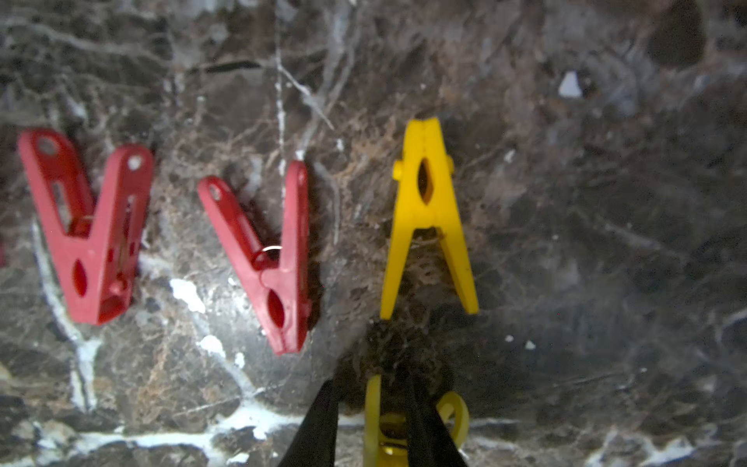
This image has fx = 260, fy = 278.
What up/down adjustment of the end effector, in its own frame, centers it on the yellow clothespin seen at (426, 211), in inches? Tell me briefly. It's 2.4 in up.
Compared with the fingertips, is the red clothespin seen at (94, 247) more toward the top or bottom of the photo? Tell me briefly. The red clothespin seen at (94, 247) is closer to the top edge than the fingertips.
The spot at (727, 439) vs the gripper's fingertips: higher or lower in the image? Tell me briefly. In the image, the spot at (727, 439) appears lower than the gripper's fingertips.
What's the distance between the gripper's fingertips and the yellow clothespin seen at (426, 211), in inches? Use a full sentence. The gap from the gripper tips to the yellow clothespin seen at (426, 211) is around 2.5 in.
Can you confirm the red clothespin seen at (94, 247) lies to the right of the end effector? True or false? False.
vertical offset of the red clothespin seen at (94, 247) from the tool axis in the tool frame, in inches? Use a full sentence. In the end effector's frame, the red clothespin seen at (94, 247)'s up/down displacement from the approach line is 2.0 in up.
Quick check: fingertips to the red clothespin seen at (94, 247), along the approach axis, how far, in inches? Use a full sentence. The gripper's remaining advance to be level with the red clothespin seen at (94, 247) is 0.2 in.
